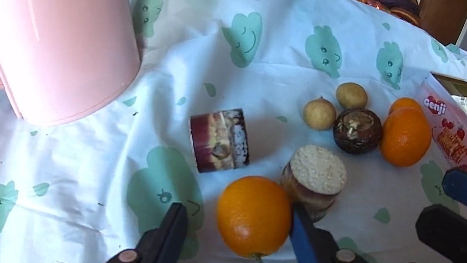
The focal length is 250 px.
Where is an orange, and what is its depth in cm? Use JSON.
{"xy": [254, 221], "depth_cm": 10.0}
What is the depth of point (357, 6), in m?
0.247
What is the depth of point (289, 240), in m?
0.122
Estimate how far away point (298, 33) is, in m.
0.240
